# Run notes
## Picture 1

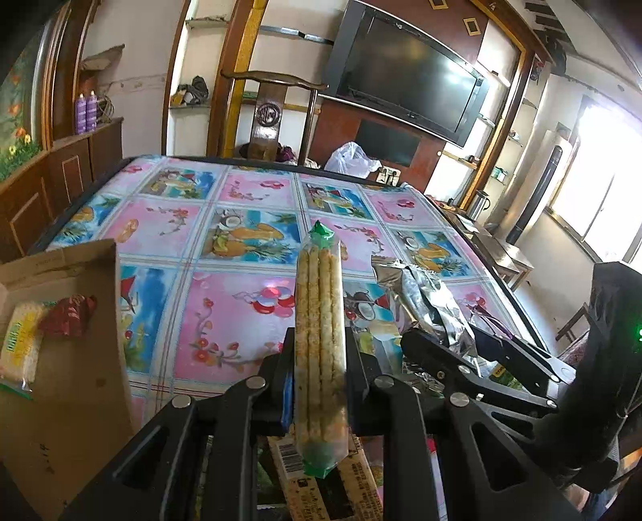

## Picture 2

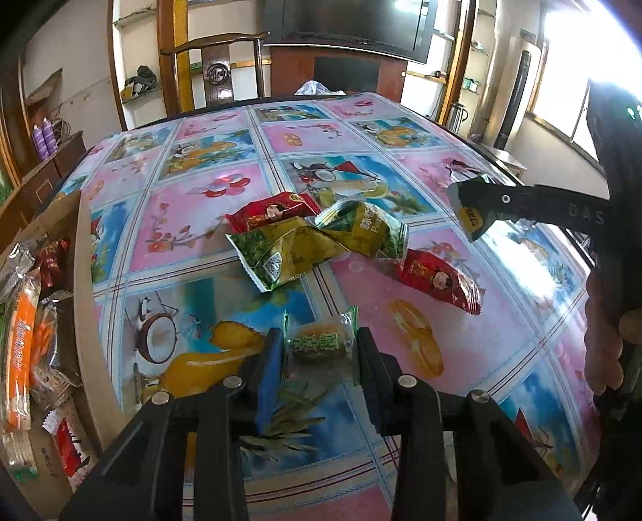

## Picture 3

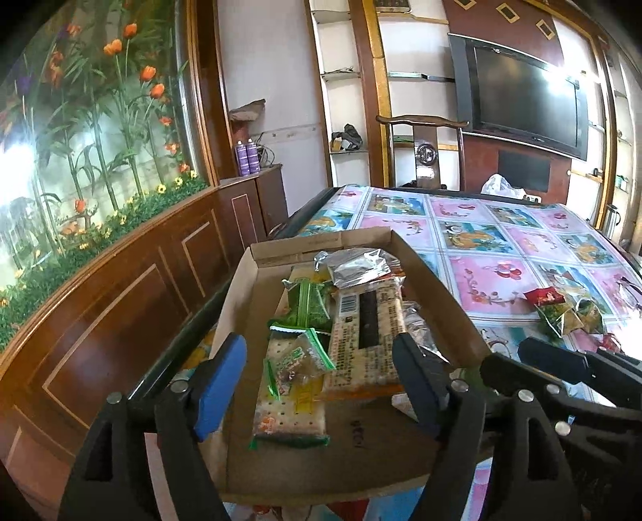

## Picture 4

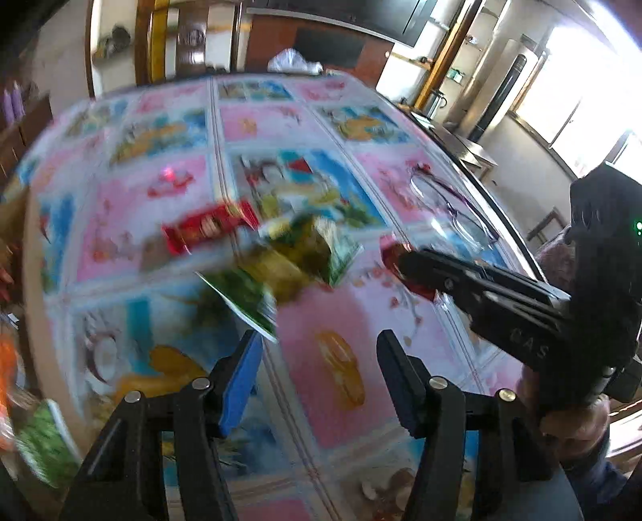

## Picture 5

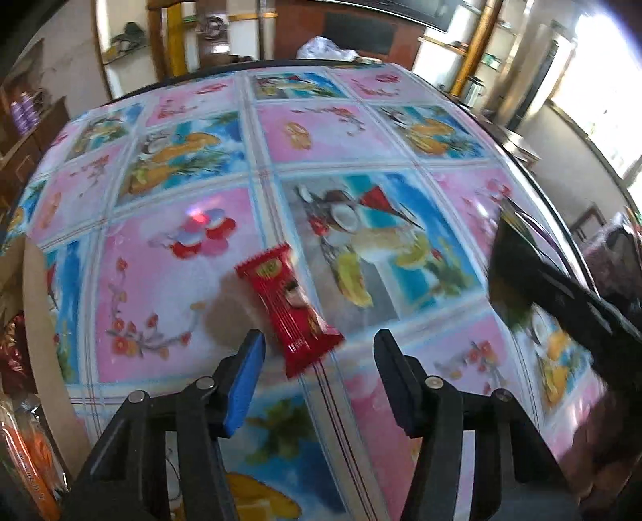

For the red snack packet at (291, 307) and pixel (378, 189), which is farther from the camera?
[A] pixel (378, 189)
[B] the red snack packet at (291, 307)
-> [A]
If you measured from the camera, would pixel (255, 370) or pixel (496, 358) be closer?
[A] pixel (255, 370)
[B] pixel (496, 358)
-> [A]
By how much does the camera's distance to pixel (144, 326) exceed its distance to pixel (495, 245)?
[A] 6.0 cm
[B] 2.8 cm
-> [B]
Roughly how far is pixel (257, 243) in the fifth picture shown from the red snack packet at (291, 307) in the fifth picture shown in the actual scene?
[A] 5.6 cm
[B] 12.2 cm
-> [A]
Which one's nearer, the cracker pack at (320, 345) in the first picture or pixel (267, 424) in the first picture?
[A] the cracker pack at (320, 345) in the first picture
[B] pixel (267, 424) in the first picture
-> [B]
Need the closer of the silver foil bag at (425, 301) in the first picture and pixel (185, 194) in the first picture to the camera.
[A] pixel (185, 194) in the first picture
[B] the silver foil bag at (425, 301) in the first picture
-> [B]
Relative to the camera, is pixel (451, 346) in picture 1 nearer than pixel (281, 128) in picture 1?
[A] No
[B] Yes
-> [B]
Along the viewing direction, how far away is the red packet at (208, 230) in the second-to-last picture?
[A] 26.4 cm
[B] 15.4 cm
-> [B]
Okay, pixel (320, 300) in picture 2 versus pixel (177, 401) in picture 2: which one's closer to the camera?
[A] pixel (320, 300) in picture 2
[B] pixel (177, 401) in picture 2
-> [B]
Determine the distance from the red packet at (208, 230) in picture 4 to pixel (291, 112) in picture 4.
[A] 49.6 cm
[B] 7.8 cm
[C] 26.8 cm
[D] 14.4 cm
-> [C]
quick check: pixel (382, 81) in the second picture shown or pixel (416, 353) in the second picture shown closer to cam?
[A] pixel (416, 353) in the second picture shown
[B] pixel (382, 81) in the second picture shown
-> [A]
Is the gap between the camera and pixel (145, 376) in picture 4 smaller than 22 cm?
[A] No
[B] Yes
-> [B]
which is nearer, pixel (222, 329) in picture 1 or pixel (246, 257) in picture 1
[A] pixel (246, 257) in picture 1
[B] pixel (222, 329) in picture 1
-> [B]
